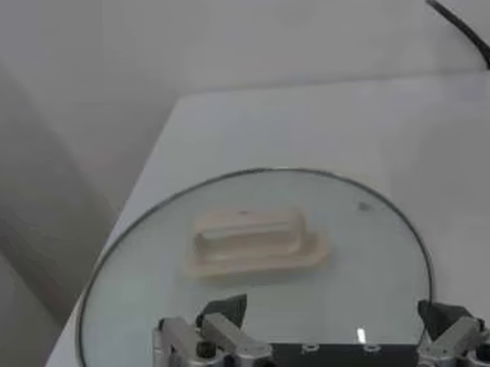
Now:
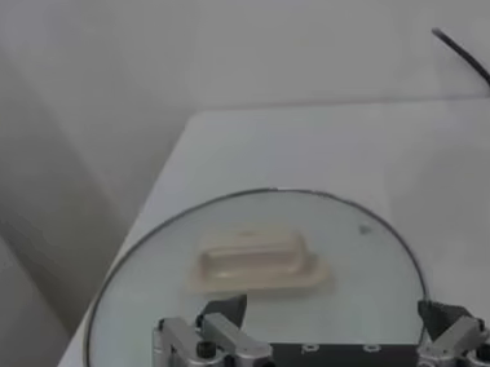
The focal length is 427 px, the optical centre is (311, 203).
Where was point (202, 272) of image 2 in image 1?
[198, 254]
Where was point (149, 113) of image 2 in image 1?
[134, 96]
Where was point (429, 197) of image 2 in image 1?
[428, 171]
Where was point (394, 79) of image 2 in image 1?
[387, 53]
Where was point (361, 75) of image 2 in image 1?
[353, 50]
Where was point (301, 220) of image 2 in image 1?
[298, 199]
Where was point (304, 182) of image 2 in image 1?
[299, 161]
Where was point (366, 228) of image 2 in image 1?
[366, 205]
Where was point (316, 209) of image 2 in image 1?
[312, 188]
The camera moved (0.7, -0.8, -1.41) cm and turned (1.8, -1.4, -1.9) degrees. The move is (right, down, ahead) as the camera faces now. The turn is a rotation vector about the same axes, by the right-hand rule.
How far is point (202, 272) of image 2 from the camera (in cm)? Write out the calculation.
Same point in image 1: (198, 254)
Lens distortion: small
Corrected for the turn = (198, 254) rotated by (-1.8, 1.4, 1.9) degrees = (207, 264)
Disparity in y = 264 − 272 = -8 px, too small to triangulate
Depth by eye ≈ 33.4 cm
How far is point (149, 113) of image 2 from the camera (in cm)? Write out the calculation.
Same point in image 1: (134, 96)
Lens distortion: small
Corrected for the turn = (134, 96) rotated by (-1.8, 1.4, 1.9) degrees = (151, 106)
Disparity in y = 106 − 113 = -7 px, too small to triangulate
Depth by eye ≈ 62.5 cm
